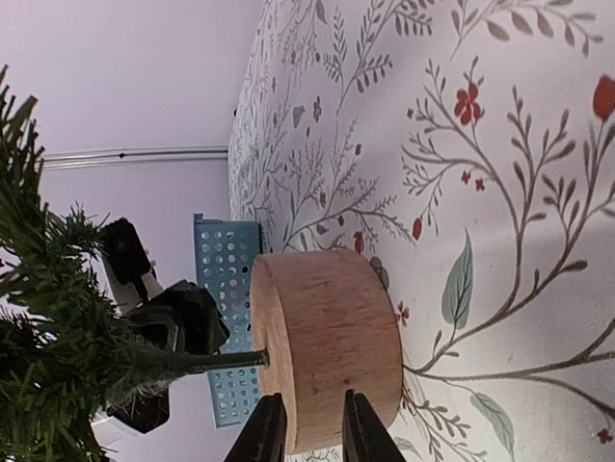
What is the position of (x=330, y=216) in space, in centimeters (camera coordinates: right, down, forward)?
(1.4, -0.9, 21.6)

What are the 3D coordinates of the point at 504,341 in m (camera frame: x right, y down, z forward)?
(0.057, 0.032, 0.089)

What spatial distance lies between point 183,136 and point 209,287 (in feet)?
1.650

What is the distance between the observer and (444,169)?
11.3 centimetres

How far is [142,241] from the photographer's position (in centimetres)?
80.1

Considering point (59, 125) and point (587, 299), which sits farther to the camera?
point (59, 125)

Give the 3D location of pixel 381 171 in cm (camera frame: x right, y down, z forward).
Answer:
(3.3, -2.7, 15.4)

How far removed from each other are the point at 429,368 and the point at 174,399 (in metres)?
0.811

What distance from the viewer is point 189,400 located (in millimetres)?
762

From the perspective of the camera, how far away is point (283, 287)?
149 millimetres

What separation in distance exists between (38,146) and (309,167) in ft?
2.624

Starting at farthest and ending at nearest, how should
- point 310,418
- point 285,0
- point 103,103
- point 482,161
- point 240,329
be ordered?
point 103,103 → point 240,329 → point 285,0 → point 310,418 → point 482,161

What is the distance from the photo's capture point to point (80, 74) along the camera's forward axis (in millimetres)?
477

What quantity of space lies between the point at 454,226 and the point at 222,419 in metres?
0.428

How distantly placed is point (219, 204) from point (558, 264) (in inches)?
33.42

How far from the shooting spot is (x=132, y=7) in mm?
370

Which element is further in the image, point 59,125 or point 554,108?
point 59,125

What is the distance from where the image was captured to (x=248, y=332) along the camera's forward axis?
42.9 cm

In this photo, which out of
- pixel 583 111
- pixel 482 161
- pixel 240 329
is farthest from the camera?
pixel 240 329

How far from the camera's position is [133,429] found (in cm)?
34.6

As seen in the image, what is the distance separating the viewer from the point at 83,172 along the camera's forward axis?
780 mm

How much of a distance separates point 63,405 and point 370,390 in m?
0.133

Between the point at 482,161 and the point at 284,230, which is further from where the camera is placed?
the point at 284,230
